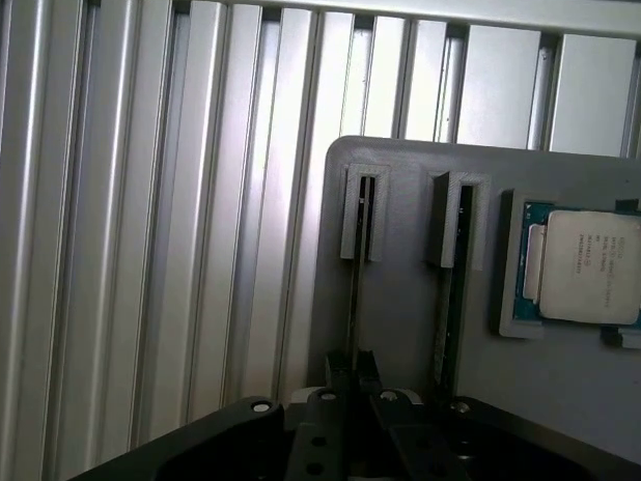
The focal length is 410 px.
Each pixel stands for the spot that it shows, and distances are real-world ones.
Straight-line distance, pixel [495, 278] to pixel [445, 188]: 47 millimetres.
Pixel [119, 360] appears at a camera distance of 181 millimetres.
From the lens, pixel [495, 278] is about 167 millimetres away.
Out of pixel [193, 21] and pixel [349, 387], the one further from the camera is pixel [193, 21].
Comparing how far pixel [445, 188] and pixel [128, 224] are from the camera, the farther is pixel [128, 224].
The camera is separated from pixel [28, 203] by 181 millimetres.
Taking depth into account, pixel [128, 224] and pixel [193, 21] are 94 millimetres apart.
The direct distance between pixel [349, 387] and pixel [119, 360] works out to 117 millimetres.
